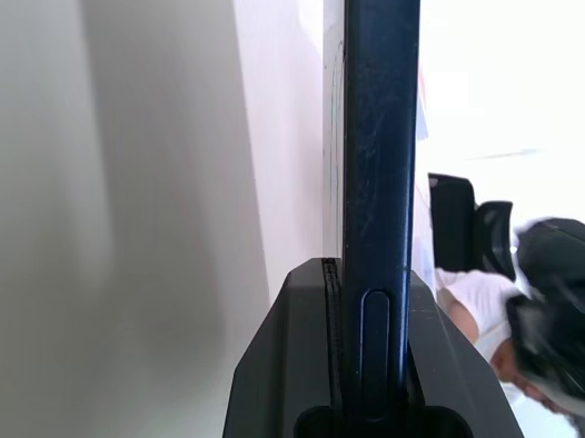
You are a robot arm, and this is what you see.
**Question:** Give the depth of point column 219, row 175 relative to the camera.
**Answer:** 139 mm

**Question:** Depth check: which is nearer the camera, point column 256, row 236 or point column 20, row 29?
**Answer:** Point column 20, row 29

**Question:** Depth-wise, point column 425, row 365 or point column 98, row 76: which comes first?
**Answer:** Point column 425, row 365

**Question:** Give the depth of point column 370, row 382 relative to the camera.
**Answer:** 59 mm

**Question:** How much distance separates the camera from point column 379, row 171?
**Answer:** 58 mm

